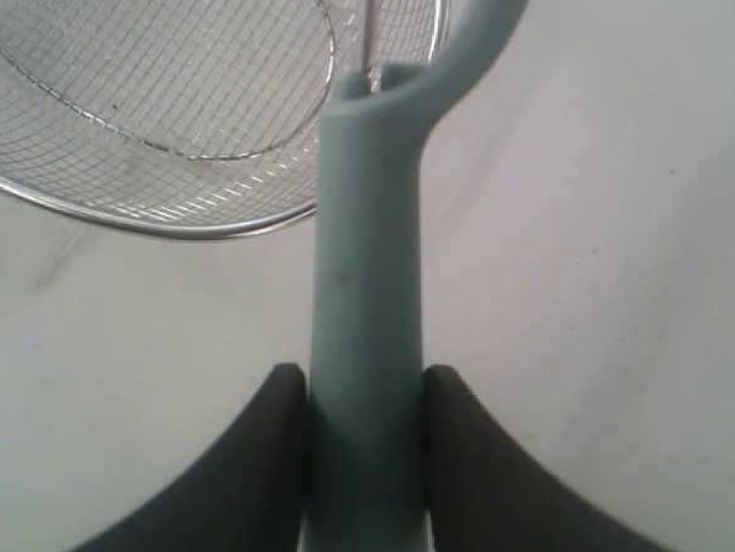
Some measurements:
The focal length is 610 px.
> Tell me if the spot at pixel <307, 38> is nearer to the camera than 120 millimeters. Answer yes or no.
No.
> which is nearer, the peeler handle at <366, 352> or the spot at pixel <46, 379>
The nearer one is the peeler handle at <366, 352>.
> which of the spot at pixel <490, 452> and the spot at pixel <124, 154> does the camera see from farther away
Farther: the spot at pixel <124, 154>
